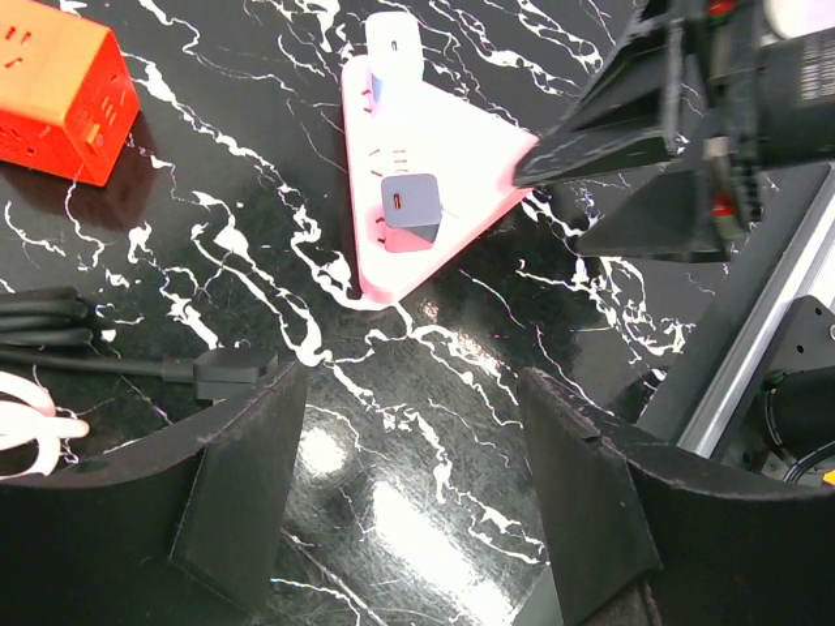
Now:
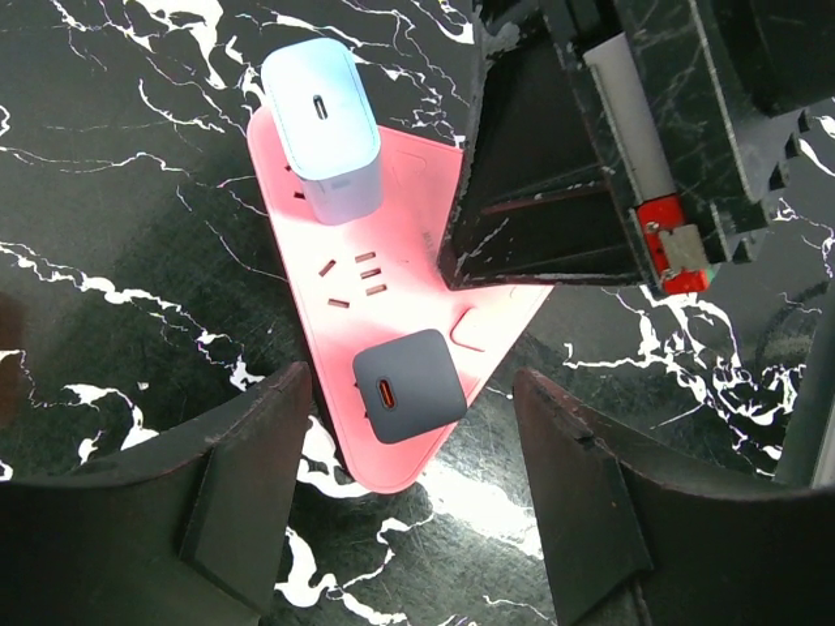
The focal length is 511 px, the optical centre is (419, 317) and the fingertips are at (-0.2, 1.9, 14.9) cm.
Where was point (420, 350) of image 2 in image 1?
[421, 183]
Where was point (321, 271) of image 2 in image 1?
[370, 154]
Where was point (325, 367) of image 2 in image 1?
[359, 216]
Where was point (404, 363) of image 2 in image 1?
[411, 187]
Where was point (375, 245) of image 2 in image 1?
[406, 147]
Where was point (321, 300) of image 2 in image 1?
[366, 170]
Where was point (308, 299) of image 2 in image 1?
[357, 168]
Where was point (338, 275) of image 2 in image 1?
[380, 158]
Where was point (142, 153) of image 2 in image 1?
[271, 75]
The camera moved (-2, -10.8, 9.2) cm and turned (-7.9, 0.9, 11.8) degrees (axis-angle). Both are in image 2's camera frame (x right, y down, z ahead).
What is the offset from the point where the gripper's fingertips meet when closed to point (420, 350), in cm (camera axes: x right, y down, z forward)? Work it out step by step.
In image 1: (421, 183)
Lens distortion: small
Corrected for the turn = (421, 183) rotated by (7.9, -0.9, -11.8) degrees = (377, 108)
Disparity in y = 108 - 350 = -242 px
Pixels from centre = 108 - 317 = -209 px
Depth = (focal length × move down - pixels from centre × move ahead) / disparity = (511 × (-10.8) - (-209) × 9.2) / (-242) = (-5518.8 - (-1922.8)) / (-242) = -3596 / (-242) = 14.9 cm
Right of the camera = (x - centre x) × depth / focal length = (420 - 419) × 14.9 / 511 = 0.0 cm
Down from the camera = (y - centre y) × depth / focal length = (350 - 317) × 14.9 / 511 = 1.0 cm
From the fingertips = (right, down, depth) - fingertips = (0.0, 1.0, 14.9) - (-0.2, 1.9, 14.9) = (0.2, -0.9, 0.0) cm
Between the fingers? maybe
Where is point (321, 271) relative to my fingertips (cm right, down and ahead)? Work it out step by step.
In image 1: (370, 154)
Lens distortion: small
Corrected for the turn = (370, 154) rotated by (7.9, -0.9, -11.8) degrees = (317, 88)
Disparity in y = 88 - 271 = -183 px
Pixels from centre = 88 - 317 = -229 px
Depth = (focal length × move down - pixels from centre × move ahead) / disparity = (511 × (-10.8) - (-229) × 9.2) / (-183) = (-5518.8 - (-2106.8)) / (-183) = -3412 / (-183) = 18.6 cm
Right of the camera = (x - centre x) × depth / focal length = (321 - 419) × 18.6 / 511 = -3.6 cm
Down from the camera = (y - centre y) × depth / focal length = (271 - 317) × 18.6 / 511 = -1.7 cm
From the fingertips = (right, down, depth) - fingertips = (-3.6, -1.7, 18.6) - (-0.2, 1.9, 14.9) = (-3.4, -3.6, 3.7) cm
Between the fingers? no
